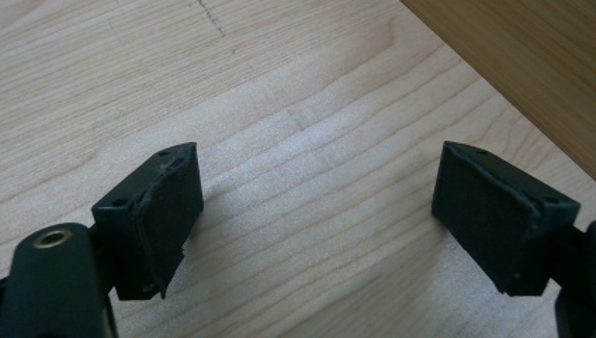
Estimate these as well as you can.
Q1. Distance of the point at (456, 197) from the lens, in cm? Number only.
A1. 8.0

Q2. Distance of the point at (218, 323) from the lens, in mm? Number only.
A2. 86

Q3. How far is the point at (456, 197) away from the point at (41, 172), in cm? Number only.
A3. 13.2

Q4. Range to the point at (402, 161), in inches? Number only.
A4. 4.2

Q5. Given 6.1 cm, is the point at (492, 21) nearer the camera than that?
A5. No

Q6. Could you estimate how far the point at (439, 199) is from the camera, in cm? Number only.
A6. 9.0

